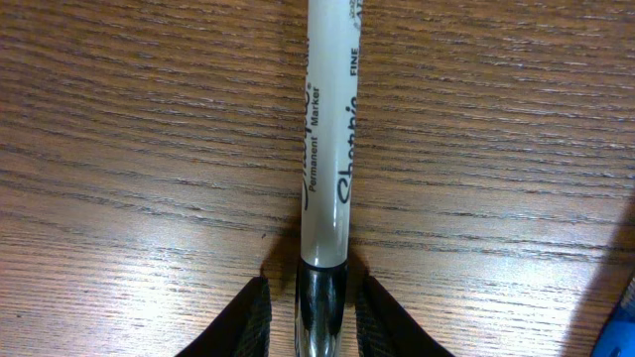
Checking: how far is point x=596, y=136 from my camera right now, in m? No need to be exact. I'd say 0.08 metres.
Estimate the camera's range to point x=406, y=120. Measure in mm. Maybe 79 millimetres.
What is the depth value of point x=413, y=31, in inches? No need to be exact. About 3 inches.
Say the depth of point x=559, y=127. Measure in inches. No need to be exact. About 3 inches from the camera.
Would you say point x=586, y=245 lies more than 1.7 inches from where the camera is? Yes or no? Yes.
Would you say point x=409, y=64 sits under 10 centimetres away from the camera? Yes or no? Yes.
